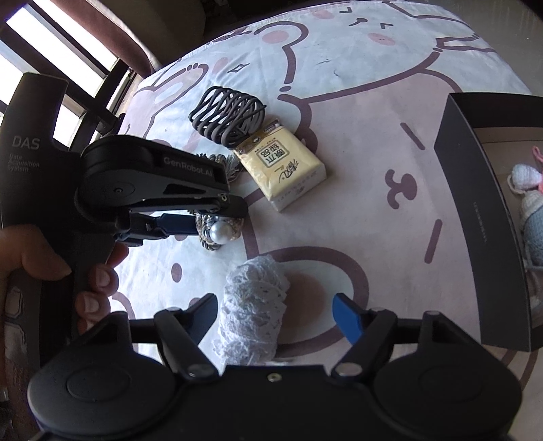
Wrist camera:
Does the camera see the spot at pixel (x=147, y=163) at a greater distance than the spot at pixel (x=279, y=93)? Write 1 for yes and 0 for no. 0
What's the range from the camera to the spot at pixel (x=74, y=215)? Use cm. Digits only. 9.5
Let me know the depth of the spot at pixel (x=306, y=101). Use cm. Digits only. 25.6
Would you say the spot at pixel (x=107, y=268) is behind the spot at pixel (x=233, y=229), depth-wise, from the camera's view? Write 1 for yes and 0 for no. 0
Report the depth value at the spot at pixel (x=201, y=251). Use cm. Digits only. 24.1
